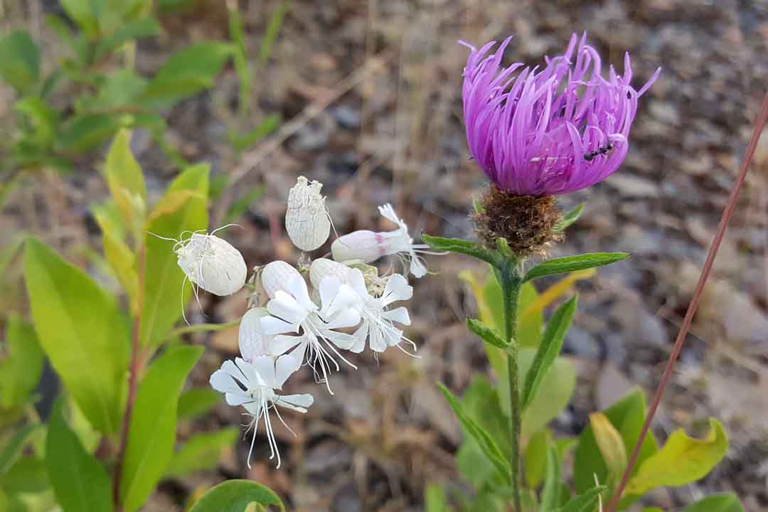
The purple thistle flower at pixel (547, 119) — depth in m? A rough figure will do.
0.19
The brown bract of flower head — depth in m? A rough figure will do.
0.21
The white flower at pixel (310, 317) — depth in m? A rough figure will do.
0.20
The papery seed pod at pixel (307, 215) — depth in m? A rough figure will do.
0.21
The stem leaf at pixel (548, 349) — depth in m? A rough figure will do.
0.22
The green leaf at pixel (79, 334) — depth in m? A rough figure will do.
0.24
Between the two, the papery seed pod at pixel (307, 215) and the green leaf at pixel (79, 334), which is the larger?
green leaf
